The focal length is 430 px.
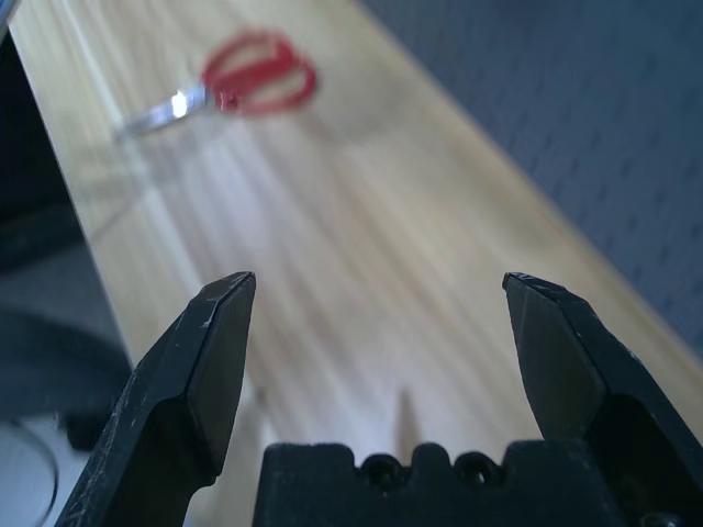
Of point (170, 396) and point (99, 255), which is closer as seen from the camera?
point (170, 396)

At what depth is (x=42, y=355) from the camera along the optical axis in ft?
1.110

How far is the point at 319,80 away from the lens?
14.02 inches

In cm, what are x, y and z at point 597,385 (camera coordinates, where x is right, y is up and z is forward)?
(4.5, -2.3, 7.8)

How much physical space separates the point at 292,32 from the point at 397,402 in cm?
33.1

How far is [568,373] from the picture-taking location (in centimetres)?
8.8

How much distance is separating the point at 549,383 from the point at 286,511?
0.069 meters

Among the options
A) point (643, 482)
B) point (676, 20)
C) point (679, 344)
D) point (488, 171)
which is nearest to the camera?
point (643, 482)

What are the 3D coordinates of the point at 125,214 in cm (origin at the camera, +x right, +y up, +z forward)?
(-14.6, 3.0, 28.3)

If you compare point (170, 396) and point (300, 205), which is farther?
point (300, 205)

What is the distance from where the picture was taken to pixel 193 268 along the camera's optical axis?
266 millimetres

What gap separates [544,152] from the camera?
285mm

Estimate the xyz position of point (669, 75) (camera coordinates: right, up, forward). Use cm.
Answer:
(15.1, 8.7, 20.1)

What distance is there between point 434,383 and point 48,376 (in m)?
0.312

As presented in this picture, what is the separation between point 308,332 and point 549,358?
0.168 metres

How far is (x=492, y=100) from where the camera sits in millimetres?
306

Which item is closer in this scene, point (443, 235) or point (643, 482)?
point (643, 482)

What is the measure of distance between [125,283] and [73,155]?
0.387 feet

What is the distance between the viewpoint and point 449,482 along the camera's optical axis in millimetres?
56

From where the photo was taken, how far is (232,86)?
0.348 meters

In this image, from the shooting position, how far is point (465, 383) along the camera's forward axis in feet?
0.782

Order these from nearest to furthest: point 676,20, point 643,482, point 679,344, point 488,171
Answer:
point 643,482, point 676,20, point 679,344, point 488,171

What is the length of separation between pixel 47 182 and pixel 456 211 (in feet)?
3.170
